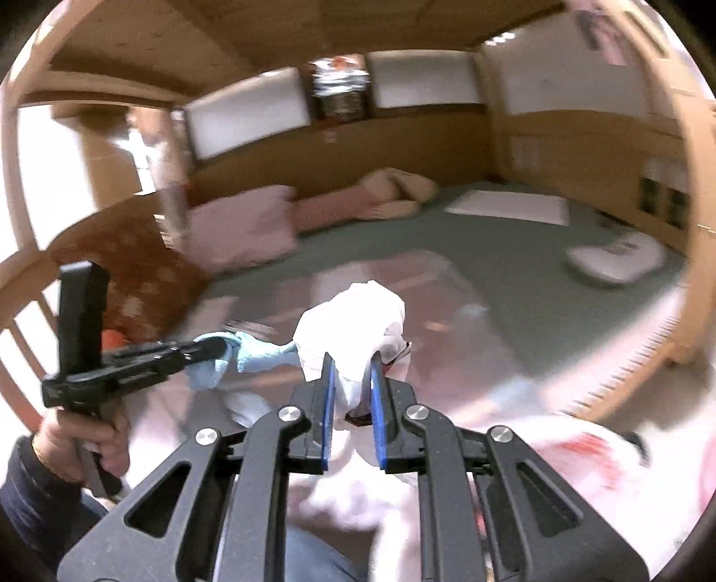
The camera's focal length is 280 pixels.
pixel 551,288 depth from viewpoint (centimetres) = 51.2
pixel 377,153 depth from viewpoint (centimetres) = 142.7
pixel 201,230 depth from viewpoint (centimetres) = 103.9
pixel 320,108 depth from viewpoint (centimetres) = 140.3
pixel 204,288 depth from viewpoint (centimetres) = 92.6
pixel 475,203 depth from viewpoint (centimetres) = 112.4
